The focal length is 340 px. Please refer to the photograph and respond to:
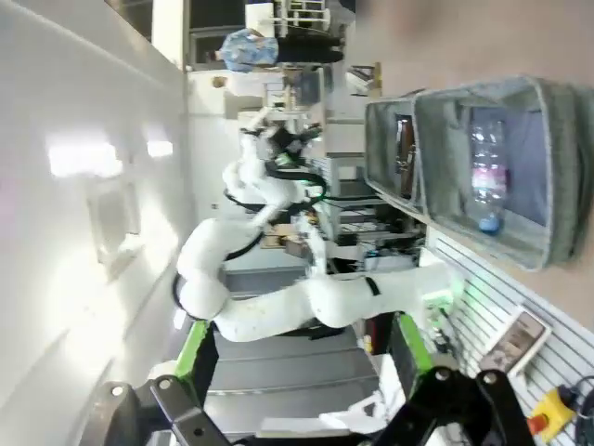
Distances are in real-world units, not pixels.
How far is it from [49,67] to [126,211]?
1656mm

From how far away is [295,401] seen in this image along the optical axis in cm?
339.7

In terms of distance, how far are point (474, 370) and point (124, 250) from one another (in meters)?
3.051

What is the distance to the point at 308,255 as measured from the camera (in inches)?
117.34

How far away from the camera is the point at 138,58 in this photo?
323.6 centimetres

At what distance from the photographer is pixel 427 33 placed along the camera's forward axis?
600 mm

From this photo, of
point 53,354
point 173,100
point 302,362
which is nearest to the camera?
point 53,354

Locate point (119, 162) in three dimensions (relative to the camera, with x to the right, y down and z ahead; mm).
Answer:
(-1725, -644, 2892)

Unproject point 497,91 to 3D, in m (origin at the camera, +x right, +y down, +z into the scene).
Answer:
(0.235, -0.161, 0.320)

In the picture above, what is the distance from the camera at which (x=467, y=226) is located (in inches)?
19.02

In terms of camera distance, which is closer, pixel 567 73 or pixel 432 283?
pixel 567 73

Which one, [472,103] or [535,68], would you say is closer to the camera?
[535,68]

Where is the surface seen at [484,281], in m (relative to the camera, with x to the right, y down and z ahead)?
(0.444, 0.125, 0.704)

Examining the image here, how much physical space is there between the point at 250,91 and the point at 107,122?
2473 mm

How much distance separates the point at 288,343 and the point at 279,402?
0.883 meters

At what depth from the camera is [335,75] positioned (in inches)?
160.12

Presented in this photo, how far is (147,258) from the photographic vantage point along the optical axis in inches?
135.47

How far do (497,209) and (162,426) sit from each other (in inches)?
20.68

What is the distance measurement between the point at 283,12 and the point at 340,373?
4984mm

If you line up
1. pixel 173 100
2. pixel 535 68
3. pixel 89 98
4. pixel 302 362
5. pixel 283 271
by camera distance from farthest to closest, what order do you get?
pixel 283 271 → pixel 173 100 → pixel 302 362 → pixel 89 98 → pixel 535 68

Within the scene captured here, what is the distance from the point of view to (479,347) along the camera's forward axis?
2.329 feet

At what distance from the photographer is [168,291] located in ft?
13.122

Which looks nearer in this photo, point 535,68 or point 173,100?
point 535,68
